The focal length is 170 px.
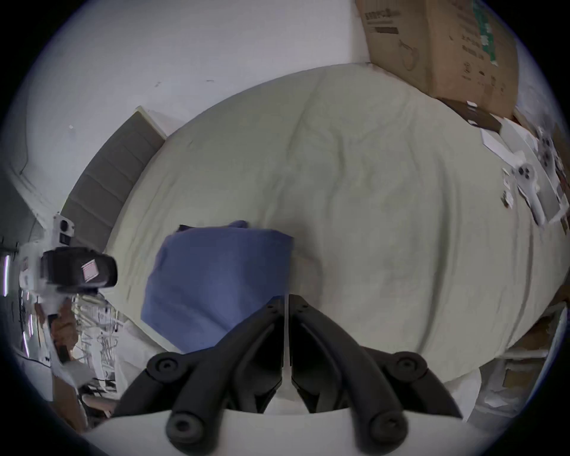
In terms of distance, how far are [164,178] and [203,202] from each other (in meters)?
0.35

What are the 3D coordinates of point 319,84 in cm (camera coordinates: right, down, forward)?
(12.3, -51.1, 45.0)

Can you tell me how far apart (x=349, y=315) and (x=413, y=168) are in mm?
222

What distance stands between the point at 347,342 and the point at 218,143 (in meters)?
0.53

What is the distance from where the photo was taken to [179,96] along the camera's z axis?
74.8 centimetres

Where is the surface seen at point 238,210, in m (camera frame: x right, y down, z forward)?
(-0.075, -0.028, 0.265)

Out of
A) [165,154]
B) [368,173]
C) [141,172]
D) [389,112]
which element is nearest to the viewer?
[368,173]

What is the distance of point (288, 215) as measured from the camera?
0.747 ft

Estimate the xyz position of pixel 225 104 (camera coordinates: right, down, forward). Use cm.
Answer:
(-32.8, -68.4, 72.7)

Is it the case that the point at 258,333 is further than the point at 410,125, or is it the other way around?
the point at 410,125

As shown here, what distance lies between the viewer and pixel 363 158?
23.1 centimetres

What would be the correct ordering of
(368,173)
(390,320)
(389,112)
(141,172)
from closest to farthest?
(390,320)
(368,173)
(389,112)
(141,172)

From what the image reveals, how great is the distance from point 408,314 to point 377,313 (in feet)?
0.12

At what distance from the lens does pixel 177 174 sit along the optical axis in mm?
450

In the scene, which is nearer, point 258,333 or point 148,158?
point 258,333

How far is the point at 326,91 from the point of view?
39.6 centimetres

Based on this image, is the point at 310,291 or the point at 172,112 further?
the point at 172,112

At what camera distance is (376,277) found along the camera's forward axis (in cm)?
15.6

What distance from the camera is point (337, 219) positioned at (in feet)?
0.66

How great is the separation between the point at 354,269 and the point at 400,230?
0.07m

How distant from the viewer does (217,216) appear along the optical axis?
27.8 cm

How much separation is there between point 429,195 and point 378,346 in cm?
19.5

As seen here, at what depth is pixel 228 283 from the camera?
17.1cm
